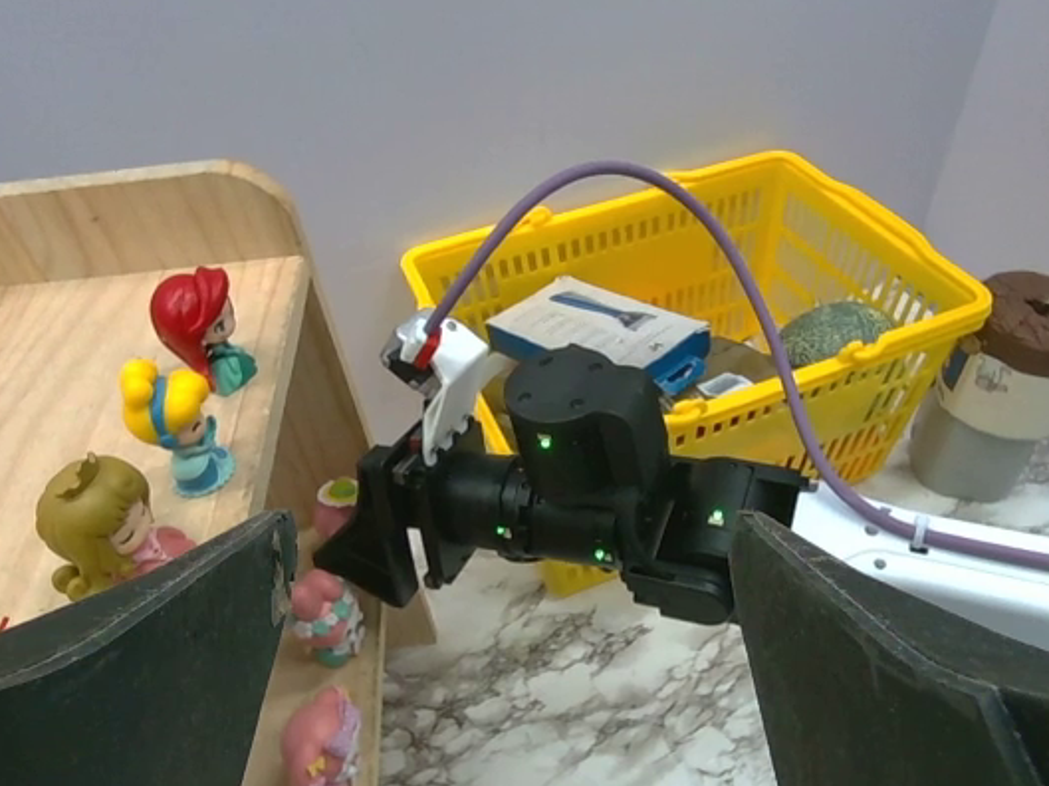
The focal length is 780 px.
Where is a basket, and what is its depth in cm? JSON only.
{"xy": [817, 243], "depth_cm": 82.9}
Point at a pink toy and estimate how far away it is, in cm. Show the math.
Location: (324, 731)
Edge pixels: (282, 747), (357, 747)
Size in pixels = 357 − 282 = 75 px
Actual size ≈ 3.8 cm
Depth = focal length × actual size ÷ size in pixels = 780 × 3.8 ÷ 75 = 39.5 cm
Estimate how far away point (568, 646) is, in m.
0.719
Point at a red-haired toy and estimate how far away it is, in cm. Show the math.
Location: (191, 308)
Edge pixels: (182, 275), (220, 394)
Size in pixels = √((220 − 182)² + (394 − 275)²) = 125 px
Actual size ≈ 5.4 cm
Depth = focal length × actual size ÷ size in pixels = 780 × 5.4 ÷ 125 = 33.7 cm
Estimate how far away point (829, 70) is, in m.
0.826
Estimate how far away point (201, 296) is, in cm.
31.9
